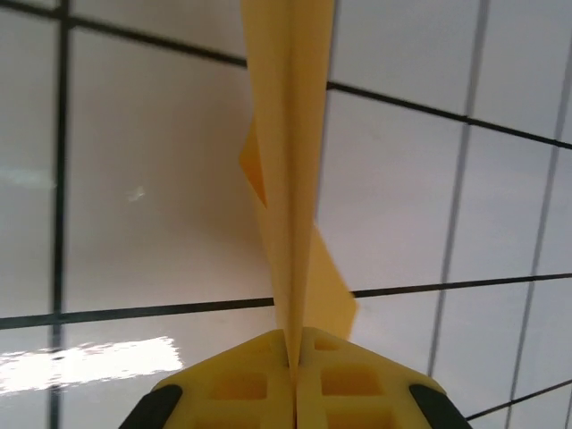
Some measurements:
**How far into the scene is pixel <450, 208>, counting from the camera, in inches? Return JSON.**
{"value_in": 8.2}

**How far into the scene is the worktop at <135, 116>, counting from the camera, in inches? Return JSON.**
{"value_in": 4.9}

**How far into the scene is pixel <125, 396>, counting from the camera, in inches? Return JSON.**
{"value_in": 5.4}

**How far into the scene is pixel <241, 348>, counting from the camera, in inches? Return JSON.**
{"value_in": 3.1}

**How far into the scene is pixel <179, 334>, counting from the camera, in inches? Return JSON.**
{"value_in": 5.7}

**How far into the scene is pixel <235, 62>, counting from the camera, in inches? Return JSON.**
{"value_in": 5.5}

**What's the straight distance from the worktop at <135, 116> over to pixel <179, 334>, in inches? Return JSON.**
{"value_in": 3.4}

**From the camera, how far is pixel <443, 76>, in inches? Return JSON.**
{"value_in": 7.5}

